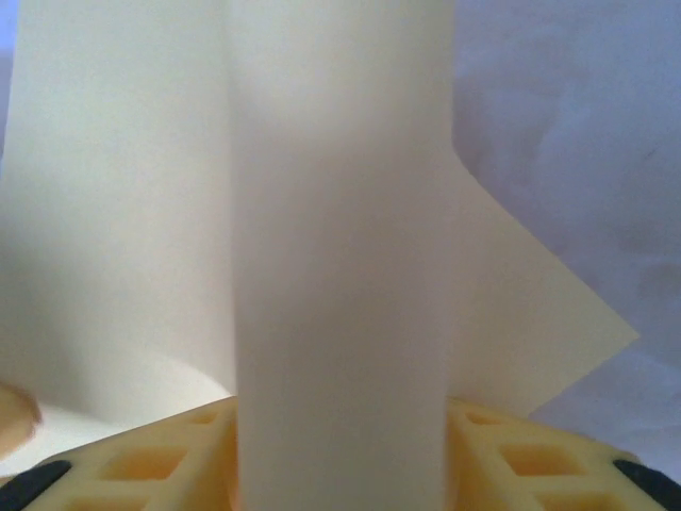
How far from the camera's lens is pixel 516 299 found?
82 mm

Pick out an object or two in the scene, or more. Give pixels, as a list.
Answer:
- paper (341, 266)

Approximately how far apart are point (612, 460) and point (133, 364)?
109mm

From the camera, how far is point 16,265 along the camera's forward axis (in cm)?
11.1

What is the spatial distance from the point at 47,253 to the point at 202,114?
59 millimetres

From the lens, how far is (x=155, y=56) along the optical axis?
0.279 ft

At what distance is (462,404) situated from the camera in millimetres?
85

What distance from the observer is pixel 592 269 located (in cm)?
7.8

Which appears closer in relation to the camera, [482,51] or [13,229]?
[482,51]

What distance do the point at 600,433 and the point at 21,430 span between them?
0.513ft

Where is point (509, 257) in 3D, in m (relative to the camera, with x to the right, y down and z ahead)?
(0.032, -0.001, 0.080)

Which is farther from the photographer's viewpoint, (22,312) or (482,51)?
(22,312)

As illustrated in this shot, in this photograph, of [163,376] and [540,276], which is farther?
[163,376]

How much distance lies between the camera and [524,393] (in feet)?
0.29

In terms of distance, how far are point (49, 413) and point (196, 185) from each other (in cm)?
9.2

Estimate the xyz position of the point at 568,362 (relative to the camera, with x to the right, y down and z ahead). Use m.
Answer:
(0.046, 0.021, 0.084)

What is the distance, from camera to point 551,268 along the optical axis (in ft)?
0.26

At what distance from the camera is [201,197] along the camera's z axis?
0.09m
